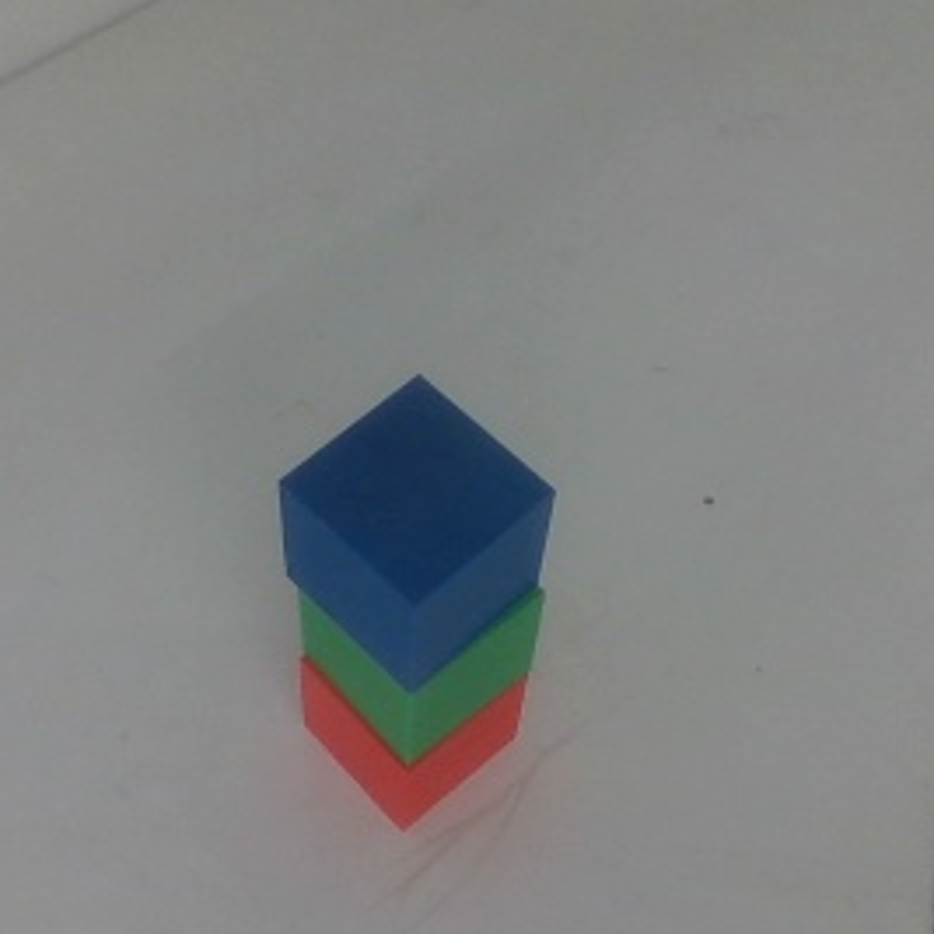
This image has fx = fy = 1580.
Exceeds 1 in in width: the solid blue cube? Reply YES or NO. YES.
